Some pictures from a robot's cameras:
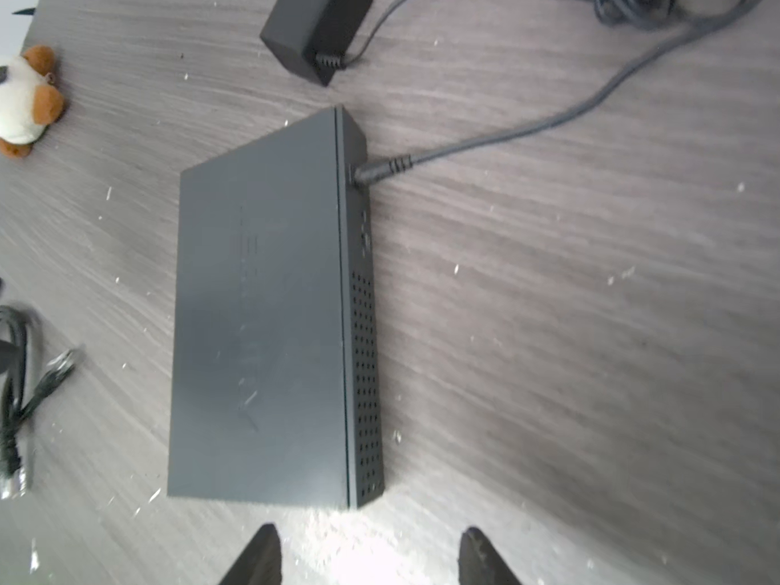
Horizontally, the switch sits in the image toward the left.
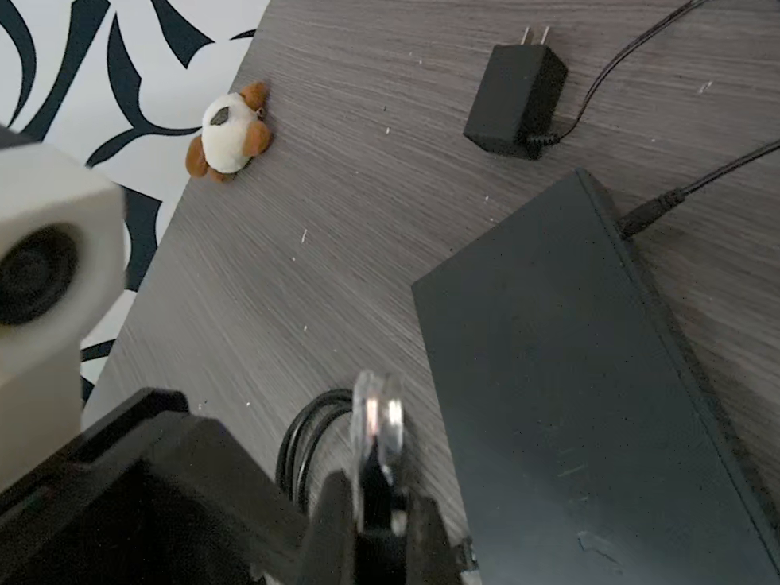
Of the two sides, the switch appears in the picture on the right.
